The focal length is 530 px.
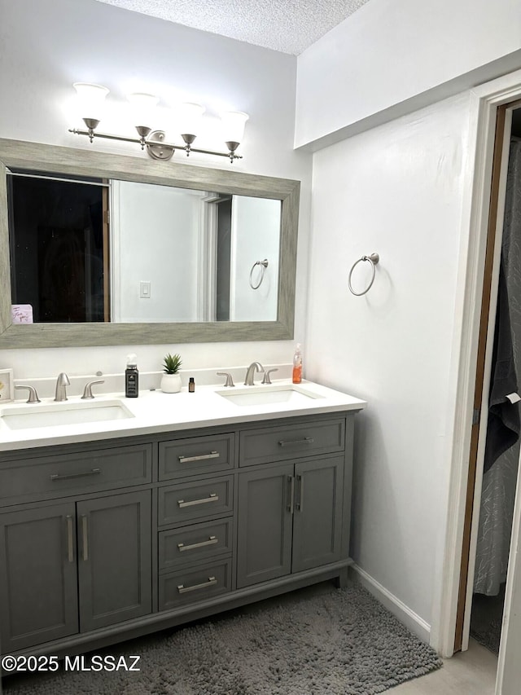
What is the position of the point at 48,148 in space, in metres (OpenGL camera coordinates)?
(-0.87, 0.81, -2.15)

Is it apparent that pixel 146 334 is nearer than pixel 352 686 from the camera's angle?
No

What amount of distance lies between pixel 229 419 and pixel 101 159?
124cm

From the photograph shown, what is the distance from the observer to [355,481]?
98.7 inches

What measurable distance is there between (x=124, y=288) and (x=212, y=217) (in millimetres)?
546

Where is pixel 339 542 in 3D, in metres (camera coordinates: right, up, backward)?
(0.36, -0.88, -2.38)

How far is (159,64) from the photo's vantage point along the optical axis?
233 cm

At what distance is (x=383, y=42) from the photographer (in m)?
2.07

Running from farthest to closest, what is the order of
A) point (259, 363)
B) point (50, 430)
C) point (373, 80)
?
point (259, 363)
point (373, 80)
point (50, 430)

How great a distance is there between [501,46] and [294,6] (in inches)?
38.2

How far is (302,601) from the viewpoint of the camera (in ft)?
7.59

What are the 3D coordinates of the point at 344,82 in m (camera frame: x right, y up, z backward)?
(0.37, 1.16, -2.31)

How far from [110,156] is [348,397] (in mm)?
1498

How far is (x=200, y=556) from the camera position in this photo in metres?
2.06

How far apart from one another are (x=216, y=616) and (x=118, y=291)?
1.46 metres

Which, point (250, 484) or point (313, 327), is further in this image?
point (313, 327)

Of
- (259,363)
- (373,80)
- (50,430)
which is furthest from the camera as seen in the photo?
(259,363)

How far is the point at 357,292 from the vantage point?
2457 mm

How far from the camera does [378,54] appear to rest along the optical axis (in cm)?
210

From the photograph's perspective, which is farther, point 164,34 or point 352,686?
point 164,34

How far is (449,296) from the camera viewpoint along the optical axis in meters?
1.95

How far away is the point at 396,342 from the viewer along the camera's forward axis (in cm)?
222

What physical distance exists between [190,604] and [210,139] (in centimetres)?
202
